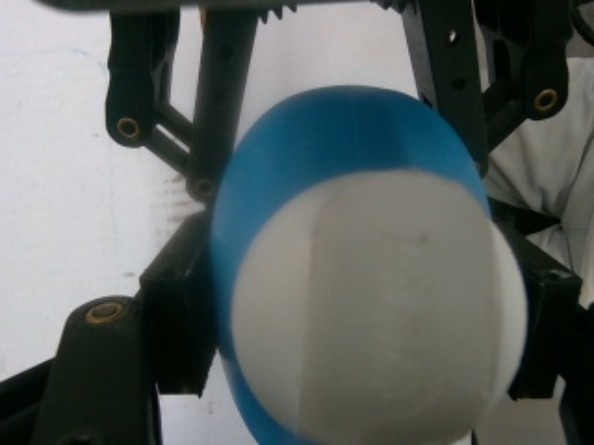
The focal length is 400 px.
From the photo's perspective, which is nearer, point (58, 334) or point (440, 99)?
point (440, 99)

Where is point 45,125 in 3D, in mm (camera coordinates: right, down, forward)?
(-221, -86, 354)

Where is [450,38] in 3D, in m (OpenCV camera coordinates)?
(0.034, -0.042, 0.090)

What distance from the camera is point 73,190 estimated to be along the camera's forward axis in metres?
0.353

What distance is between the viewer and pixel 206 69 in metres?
0.090

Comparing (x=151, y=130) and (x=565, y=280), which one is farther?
(x=151, y=130)

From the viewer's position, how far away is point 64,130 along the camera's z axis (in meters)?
0.352

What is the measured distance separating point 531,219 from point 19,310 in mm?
600

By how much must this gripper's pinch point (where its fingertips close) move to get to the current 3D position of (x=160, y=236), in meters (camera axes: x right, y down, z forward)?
(-0.128, 0.004, 0.234)

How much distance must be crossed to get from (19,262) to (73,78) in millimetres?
170

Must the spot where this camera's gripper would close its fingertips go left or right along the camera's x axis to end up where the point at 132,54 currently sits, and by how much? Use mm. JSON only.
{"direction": "left", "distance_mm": 45}

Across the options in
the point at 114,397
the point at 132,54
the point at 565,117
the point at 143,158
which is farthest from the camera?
the point at 565,117

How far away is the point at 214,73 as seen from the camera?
0.090 meters

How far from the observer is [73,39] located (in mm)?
351

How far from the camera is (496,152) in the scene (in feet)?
1.482

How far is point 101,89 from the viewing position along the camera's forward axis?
13.77 inches

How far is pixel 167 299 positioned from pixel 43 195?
0.347m

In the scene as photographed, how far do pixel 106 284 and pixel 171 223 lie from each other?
0.261 ft

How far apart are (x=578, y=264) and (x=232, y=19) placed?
0.499 m

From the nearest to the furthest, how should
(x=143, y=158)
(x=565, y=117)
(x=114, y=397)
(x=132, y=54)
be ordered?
(x=114, y=397) → (x=132, y=54) → (x=143, y=158) → (x=565, y=117)

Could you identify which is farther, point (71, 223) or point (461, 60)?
point (71, 223)

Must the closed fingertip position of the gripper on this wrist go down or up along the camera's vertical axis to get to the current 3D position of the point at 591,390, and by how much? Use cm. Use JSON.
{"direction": "down", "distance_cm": 1.9}

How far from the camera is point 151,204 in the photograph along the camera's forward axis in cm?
34.8

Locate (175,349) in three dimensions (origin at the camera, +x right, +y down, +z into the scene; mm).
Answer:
(-23, 24, 76)

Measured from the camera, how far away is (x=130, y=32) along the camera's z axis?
0.272ft

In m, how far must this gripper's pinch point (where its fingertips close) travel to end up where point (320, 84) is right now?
0.257

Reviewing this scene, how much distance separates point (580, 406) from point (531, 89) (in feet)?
0.228
